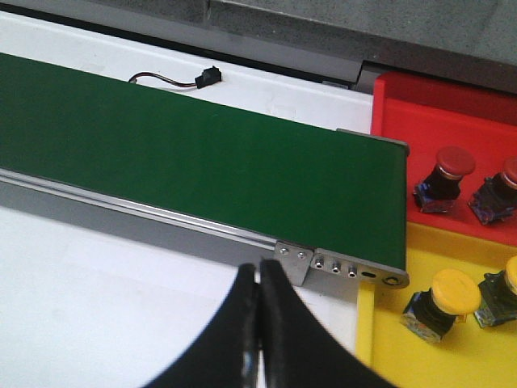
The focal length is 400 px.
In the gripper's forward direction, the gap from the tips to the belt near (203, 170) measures 26.1 cm.
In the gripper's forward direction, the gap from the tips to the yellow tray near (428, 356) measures 18.3 cm.
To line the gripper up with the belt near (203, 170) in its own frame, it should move 5.5 cm to the left and 4.9 cm down.
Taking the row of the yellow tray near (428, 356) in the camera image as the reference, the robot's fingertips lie above it.
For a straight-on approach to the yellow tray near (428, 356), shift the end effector 14.8 cm to the right and 19.6 cm down.
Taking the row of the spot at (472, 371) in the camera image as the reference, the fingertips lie above it.
